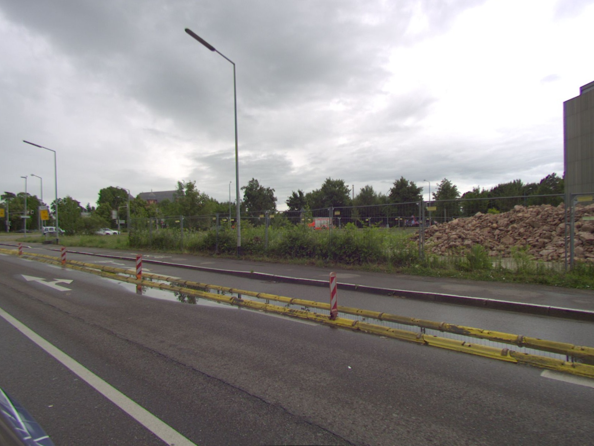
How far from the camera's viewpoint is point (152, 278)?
11.4 m

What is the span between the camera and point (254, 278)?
1151cm

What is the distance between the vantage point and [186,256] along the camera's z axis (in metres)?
18.6

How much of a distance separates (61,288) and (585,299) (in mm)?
11849

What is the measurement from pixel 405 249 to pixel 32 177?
69685mm

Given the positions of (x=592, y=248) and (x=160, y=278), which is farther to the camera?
(x=592, y=248)

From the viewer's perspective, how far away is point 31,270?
47.6 ft

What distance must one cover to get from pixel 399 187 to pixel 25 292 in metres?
69.8

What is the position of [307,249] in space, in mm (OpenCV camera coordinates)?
(395, 959, 14020)

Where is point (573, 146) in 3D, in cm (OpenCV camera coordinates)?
(5101, -1379, 6724)

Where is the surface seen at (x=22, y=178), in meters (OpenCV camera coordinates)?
(-35.93, -5.62, 49.38)

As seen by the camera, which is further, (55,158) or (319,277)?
(55,158)

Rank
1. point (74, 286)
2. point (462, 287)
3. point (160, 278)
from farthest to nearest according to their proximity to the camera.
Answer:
point (160, 278), point (74, 286), point (462, 287)

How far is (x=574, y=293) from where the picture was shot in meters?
7.36

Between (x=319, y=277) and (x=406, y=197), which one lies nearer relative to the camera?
(x=319, y=277)

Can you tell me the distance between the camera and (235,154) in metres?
16.0

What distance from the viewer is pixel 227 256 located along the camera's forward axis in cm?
1682

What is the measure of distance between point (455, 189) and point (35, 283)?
76.2 meters

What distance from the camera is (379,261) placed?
454 inches

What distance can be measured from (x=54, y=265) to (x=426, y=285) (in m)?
15.3

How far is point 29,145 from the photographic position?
32738 mm

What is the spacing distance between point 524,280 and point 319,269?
19.2 ft

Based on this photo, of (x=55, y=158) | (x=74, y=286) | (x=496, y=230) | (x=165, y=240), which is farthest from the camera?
(x=55, y=158)
